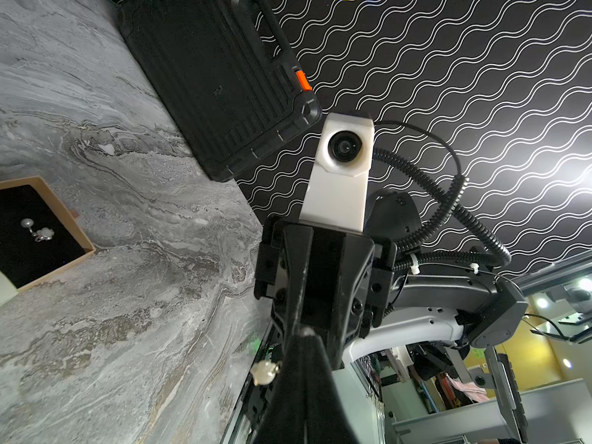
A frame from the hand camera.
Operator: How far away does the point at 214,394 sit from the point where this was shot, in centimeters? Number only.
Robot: 36.3
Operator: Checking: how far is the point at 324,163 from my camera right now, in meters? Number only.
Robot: 0.193
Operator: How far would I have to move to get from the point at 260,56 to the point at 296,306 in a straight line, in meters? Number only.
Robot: 0.461
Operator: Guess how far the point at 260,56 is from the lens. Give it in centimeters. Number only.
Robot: 45.6
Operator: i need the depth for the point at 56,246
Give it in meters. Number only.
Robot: 0.254
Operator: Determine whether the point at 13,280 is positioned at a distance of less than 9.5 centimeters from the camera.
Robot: No.
